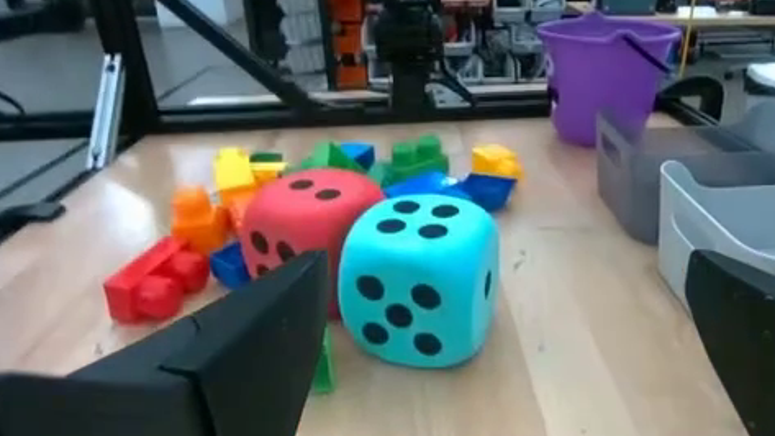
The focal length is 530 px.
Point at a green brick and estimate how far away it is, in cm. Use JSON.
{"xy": [420, 156], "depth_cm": 54.3}
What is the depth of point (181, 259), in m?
0.371
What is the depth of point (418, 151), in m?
0.543
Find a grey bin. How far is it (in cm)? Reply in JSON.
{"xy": [723, 156], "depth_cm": 39.6}
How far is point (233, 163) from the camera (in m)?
0.476
